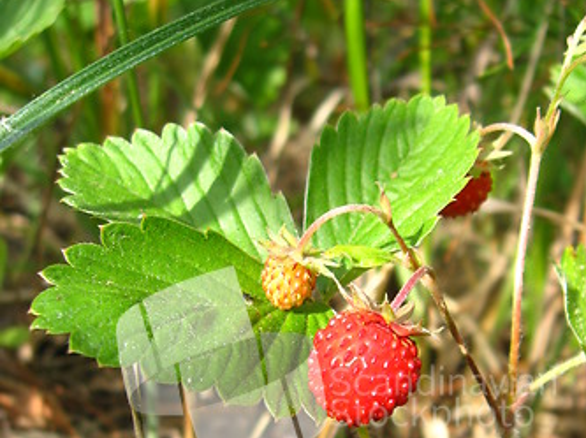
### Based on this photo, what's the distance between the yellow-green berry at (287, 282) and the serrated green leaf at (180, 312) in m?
0.016

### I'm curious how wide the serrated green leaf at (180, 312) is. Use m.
0.021

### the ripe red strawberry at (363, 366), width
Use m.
0.014

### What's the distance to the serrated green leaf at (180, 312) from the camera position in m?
0.182

